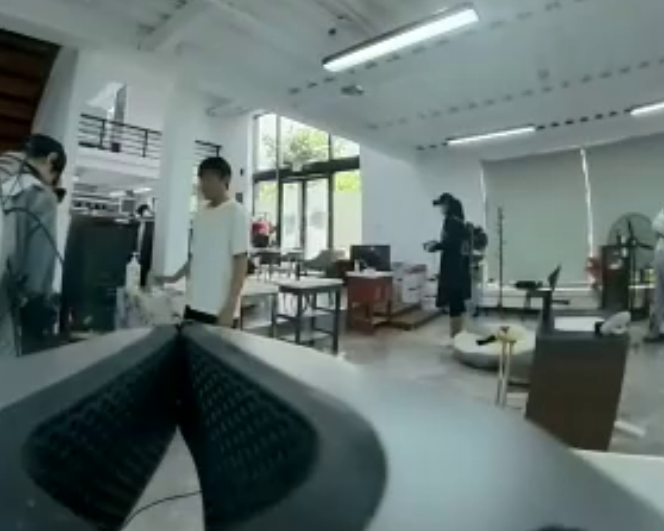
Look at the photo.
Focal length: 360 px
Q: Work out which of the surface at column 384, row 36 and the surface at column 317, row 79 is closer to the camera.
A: The surface at column 384, row 36
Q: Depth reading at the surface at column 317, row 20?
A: About 243 centimetres
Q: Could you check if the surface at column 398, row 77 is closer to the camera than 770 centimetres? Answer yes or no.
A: Yes
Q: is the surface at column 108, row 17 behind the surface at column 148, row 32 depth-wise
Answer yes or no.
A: No
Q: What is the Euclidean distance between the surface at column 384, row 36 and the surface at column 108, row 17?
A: About 213 centimetres
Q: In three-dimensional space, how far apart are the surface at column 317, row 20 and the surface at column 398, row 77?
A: About 125 centimetres
